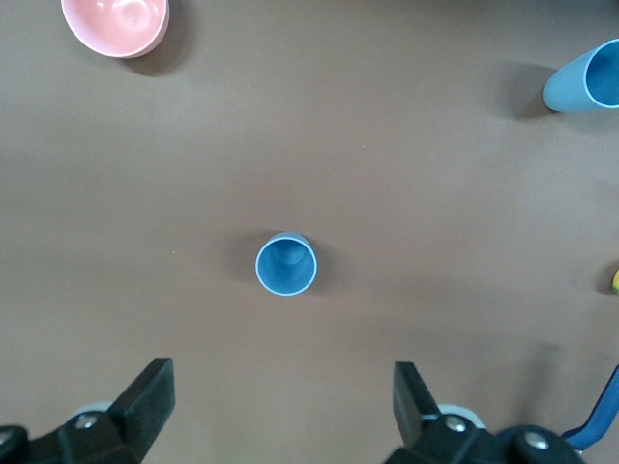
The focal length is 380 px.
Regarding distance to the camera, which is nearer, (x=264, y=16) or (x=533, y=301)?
(x=264, y=16)

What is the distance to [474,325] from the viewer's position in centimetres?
60.6

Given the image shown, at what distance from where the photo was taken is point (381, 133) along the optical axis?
0.55 metres

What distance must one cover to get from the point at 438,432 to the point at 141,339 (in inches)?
24.34

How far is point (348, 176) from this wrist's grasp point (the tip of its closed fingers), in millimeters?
433

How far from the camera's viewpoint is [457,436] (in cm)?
9.8

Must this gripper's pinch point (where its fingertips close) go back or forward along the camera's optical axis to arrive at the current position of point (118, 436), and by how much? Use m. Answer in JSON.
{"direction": "back", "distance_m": 0.058}

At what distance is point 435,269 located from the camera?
58.9cm

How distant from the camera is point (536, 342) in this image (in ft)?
2.00

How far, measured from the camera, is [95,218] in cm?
58.2

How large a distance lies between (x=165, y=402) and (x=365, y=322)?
493 millimetres

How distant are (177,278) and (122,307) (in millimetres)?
107

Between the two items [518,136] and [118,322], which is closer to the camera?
[518,136]

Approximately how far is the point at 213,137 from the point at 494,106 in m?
0.42

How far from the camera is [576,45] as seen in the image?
0.53m

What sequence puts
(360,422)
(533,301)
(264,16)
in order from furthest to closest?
(360,422), (533,301), (264,16)

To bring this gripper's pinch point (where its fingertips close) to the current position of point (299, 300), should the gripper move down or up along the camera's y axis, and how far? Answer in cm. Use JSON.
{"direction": "down", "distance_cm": 4.7}

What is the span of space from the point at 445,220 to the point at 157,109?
1.528ft

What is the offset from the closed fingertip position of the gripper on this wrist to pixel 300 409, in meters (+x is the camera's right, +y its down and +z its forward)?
(-0.009, 0.241, 0.474)

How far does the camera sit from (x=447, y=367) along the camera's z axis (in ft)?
2.03

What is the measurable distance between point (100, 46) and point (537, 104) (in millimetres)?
619

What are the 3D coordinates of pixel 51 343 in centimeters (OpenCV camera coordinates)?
(-43.6, 18.5, 62.0)

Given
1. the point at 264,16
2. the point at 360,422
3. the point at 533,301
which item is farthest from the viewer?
the point at 360,422

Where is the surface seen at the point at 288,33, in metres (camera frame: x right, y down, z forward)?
(-0.033, -0.286, 0.531)

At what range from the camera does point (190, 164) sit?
566 mm

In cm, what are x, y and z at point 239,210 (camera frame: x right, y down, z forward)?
(-11.2, -3.6, 57.7)

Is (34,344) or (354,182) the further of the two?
(34,344)
